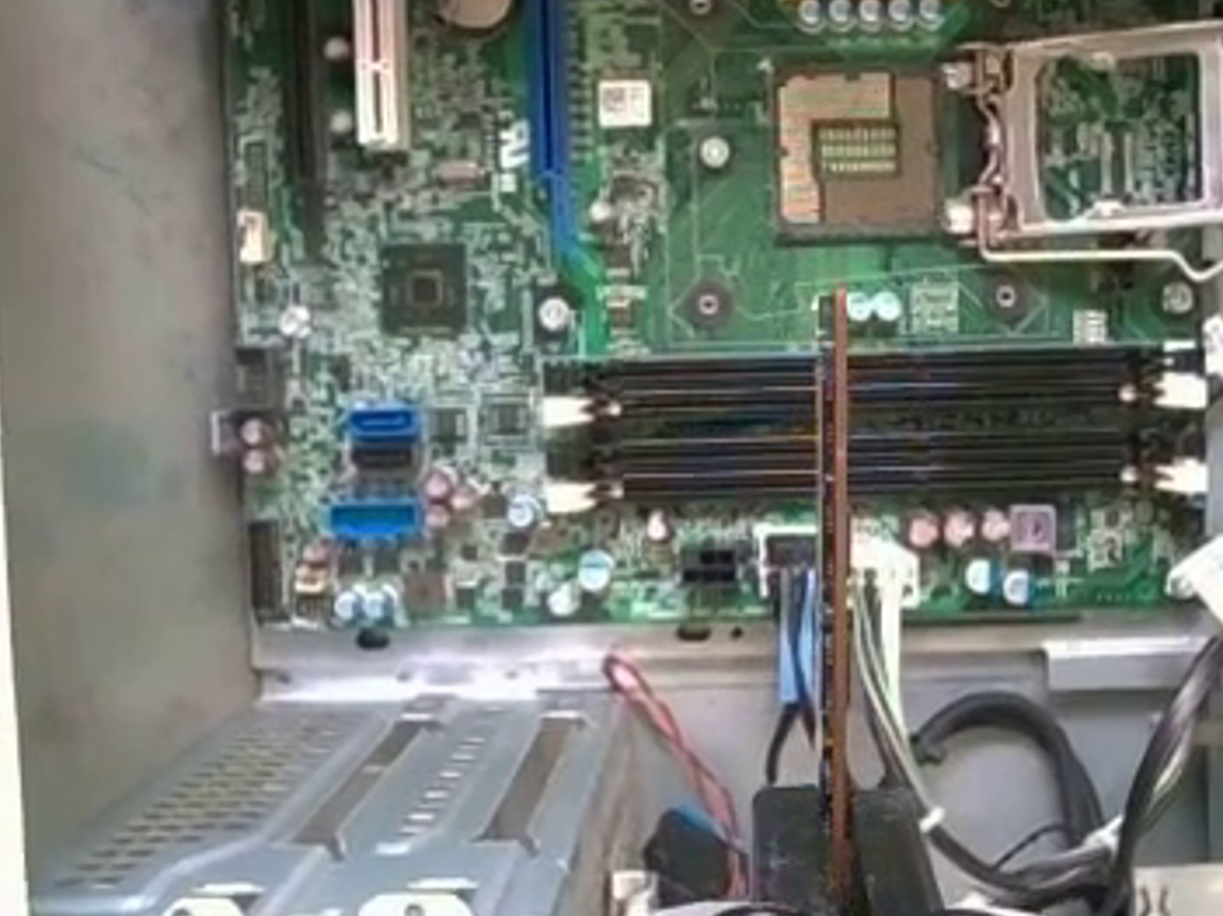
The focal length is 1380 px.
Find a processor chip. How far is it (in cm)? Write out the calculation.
Pixel: (855, 134)
Edges: (778, 153), (939, 153)
Size in the image = 939 - 778 = 161 px
True size: about 4.0 cm
Depth = focal length * true size / size in the image = 1380 * 4.0 / 161 = 34.3 cm
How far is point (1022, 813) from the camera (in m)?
0.37
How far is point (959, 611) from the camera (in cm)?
35.3
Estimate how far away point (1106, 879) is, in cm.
32.3
